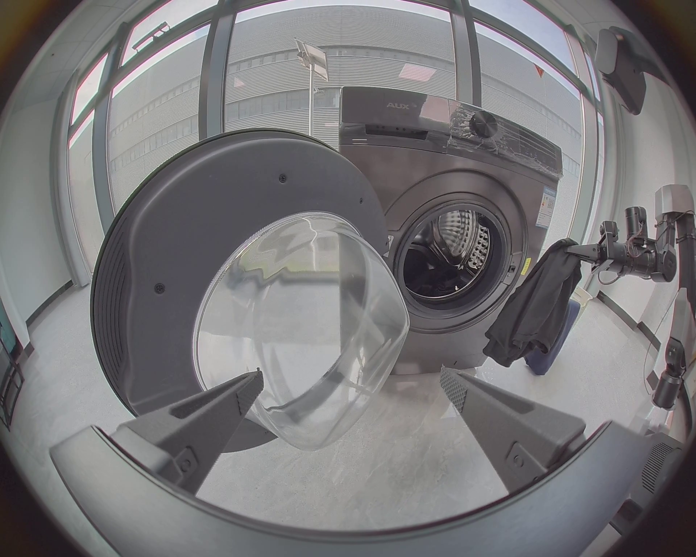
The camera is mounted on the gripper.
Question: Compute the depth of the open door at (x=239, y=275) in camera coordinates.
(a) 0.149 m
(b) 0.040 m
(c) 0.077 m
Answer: (a) 0.149 m

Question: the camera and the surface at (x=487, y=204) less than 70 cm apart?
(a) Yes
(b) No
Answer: (a) Yes

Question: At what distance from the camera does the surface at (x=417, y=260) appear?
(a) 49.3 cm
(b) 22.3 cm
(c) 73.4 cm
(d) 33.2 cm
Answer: (c) 73.4 cm

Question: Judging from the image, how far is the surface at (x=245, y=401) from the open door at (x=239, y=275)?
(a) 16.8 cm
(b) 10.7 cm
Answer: (b) 10.7 cm

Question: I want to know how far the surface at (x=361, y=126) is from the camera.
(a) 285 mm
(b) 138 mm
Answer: (a) 285 mm

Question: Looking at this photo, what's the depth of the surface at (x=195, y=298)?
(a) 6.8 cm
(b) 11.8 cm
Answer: (b) 11.8 cm

